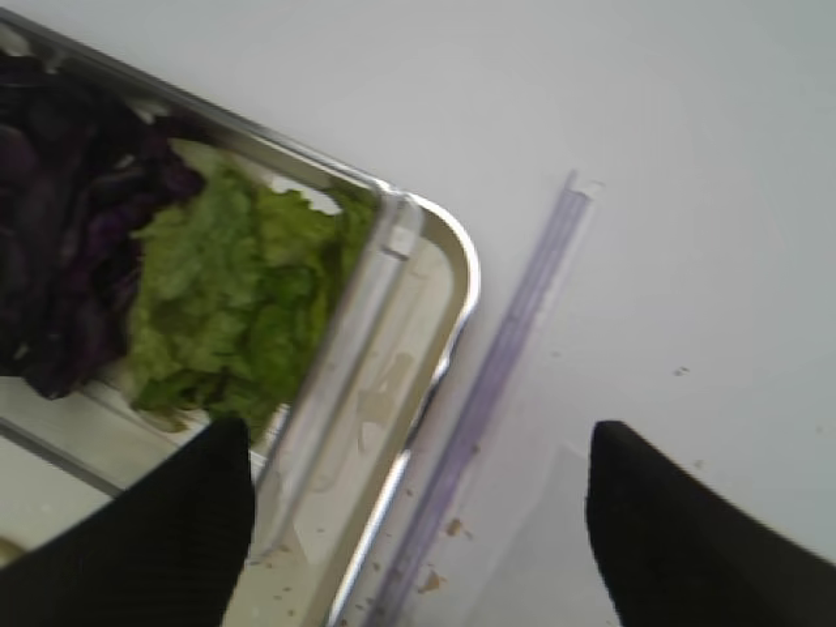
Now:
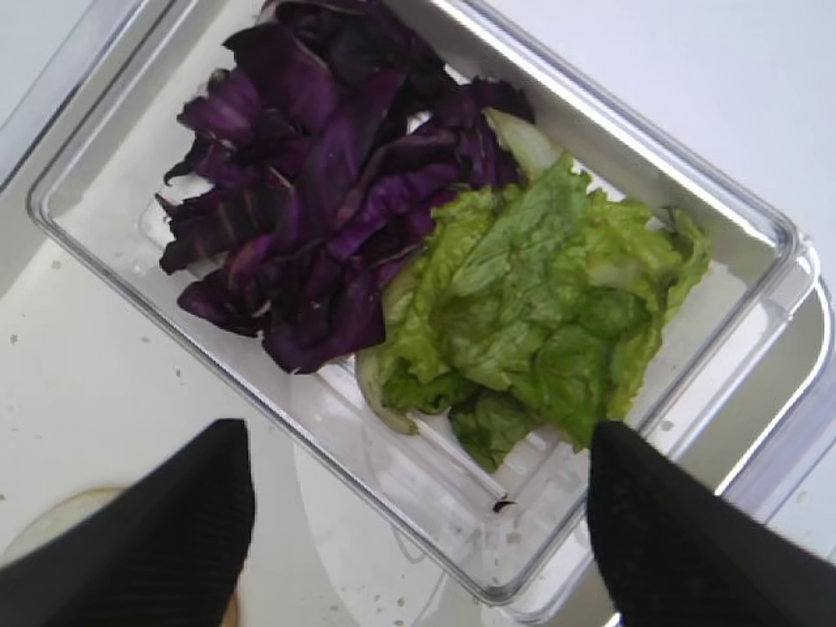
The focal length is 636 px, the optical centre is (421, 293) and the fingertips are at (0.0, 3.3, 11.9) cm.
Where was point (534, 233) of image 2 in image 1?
[212, 233]
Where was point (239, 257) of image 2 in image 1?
out of view
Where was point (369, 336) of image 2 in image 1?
[104, 352]
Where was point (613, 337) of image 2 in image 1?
[292, 306]
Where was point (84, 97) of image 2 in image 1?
out of view
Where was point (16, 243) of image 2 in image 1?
out of view
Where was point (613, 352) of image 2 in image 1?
[295, 318]
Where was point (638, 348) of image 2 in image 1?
[317, 310]
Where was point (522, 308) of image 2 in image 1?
[219, 299]
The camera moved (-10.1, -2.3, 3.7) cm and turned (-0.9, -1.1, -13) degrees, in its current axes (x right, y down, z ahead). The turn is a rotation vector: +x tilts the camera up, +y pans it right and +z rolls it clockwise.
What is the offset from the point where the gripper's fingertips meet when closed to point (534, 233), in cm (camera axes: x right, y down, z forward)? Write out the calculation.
Match in image 1: (212, 233)
Lens distortion: small
Without the rotation = (212, 233) rotated by (0.9, 1.1, 13) degrees = (245, 179)
Parallax in x = 245 - 534 = -289 px
Pixels from centre = 245 - 421 = -176 px
Depth = (focal length × move right - pixels from centre × move ahead) / parallax = (636 × (-10.1) - (-176) × 3.7) / (-289) = (-6423.6 - (-651.2)) / (-289) = -5772.4 / (-289) = 20.0 cm
Right of the camera = (x - centre x) × depth / focal length = (534 - 421) × 20.0 / 636 = 3.6 cm
Down from the camera = (y - centre y) × depth / focal length = (233 - 293) × 20.0 / 636 = -1.9 cm
From the fingertips = (right, down, depth) - fingertips = (3.6, -1.9, 20.0) - (0.0, 3.3, 11.9) = (3.6, -5.2, 8.1) cm
Between the fingers? no
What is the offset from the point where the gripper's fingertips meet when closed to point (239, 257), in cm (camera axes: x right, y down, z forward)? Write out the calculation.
Match in image 1: out of view, so can't triangulate
Depth ≈ 22.3 cm
Right of the camera = (x - centre x) × depth / focal length = (239 - 421) × 22.3 / 636 = -6.4 cm
Down from the camera = (y - centre y) × depth / focal length = (257 - 293) × 22.3 / 636 = -1.3 cm
From the fingertips = (right, down, depth) - fingertips = (-6.4, -1.3, 22.3) - (0.0, 3.3, 11.9) = (-6.4, -4.6, 10.4) cm
Between the fingers? no
